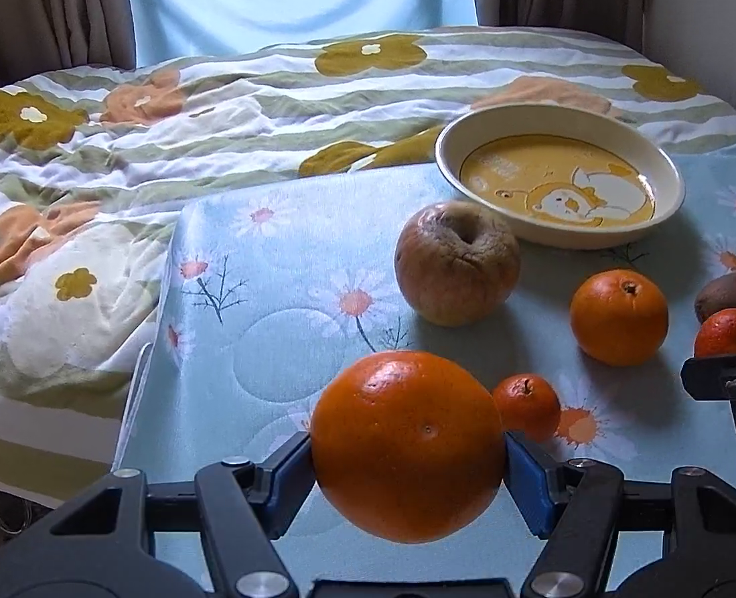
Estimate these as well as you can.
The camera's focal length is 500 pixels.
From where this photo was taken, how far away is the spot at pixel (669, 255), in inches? Its depth is about 12.6 inches.
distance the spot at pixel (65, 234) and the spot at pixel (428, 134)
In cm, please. Looks like 64.8 centimeters.
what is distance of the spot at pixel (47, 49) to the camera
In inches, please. About 46.8 inches from the camera.
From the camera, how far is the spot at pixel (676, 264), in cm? I'd estimate 31.2 centimeters.
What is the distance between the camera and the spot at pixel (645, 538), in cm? It's roughly 18.8 centimeters from the lens.
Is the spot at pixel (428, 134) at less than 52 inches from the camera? yep
